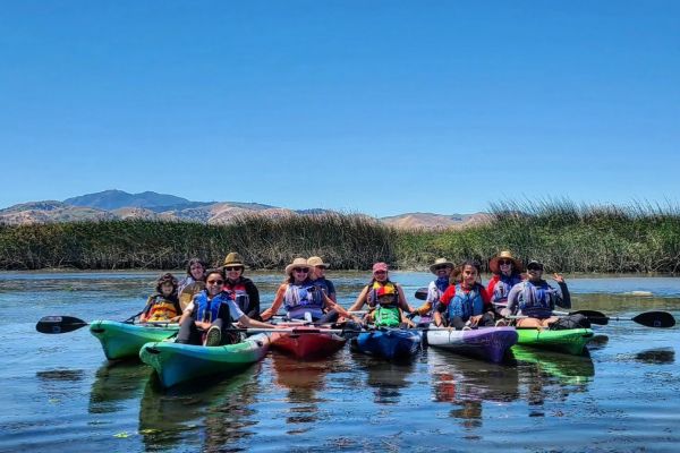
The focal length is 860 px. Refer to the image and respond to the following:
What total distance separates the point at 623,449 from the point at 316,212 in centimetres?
2597

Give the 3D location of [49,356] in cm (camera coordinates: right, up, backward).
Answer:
(-420, -187, -1239)

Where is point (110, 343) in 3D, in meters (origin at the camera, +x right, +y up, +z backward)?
(-3.03, -1.55, -11.35)

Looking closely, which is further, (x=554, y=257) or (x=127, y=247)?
(x=127, y=247)

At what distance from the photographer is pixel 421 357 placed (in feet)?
39.1

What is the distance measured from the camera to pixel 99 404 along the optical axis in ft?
28.9

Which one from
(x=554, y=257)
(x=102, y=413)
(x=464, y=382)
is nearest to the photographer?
(x=102, y=413)

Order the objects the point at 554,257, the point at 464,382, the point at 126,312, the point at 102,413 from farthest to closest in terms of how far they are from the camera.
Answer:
the point at 554,257
the point at 126,312
the point at 464,382
the point at 102,413

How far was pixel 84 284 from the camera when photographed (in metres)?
26.5

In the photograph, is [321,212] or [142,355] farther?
[321,212]

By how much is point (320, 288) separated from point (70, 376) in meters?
4.01

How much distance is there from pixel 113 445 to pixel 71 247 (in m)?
27.7

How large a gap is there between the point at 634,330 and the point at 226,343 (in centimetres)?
793

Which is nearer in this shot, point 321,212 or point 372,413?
point 372,413

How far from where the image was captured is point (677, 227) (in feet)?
91.4

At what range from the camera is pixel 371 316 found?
12633mm

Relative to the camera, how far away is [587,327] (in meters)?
11.9

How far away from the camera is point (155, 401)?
8828mm

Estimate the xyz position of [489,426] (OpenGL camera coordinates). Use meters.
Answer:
(1.30, -1.75, -7.52)

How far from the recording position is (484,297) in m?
12.1

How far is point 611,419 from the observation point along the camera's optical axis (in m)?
7.81

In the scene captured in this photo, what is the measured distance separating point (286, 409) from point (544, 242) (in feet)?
70.5

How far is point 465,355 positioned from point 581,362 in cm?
153
